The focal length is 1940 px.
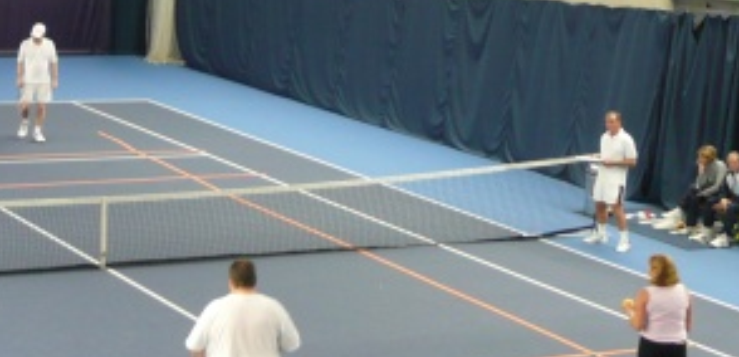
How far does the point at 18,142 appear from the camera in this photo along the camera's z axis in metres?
31.9

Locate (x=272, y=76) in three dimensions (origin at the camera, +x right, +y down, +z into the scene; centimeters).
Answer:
(-199, -210, 4023)

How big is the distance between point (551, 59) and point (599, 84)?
1439mm

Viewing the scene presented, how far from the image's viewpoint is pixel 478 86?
33.2 meters

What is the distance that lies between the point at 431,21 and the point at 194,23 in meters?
10.3

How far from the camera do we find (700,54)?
91.7ft

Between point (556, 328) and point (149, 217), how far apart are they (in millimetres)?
7306

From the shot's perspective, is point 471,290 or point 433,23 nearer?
point 471,290

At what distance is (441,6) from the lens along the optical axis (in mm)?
34244

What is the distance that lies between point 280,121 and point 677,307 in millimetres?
20593

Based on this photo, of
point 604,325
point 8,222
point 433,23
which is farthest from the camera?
point 433,23

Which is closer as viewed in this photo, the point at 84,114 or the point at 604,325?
the point at 604,325

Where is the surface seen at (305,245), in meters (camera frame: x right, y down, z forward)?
(-0.81, 0.84, 24.62)

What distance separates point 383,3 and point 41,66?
284 inches

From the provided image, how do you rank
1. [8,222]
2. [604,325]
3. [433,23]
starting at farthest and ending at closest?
[433,23] > [8,222] > [604,325]

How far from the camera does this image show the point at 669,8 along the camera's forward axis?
3063cm

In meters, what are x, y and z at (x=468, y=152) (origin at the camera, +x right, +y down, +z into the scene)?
(1.71, -0.46, 33.48)

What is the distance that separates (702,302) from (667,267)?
6.59 meters

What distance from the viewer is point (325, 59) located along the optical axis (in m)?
38.1

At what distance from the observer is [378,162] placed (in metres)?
31.9

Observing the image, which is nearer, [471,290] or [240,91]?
[471,290]

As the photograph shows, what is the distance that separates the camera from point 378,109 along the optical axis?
1428 inches

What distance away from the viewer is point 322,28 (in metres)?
38.2
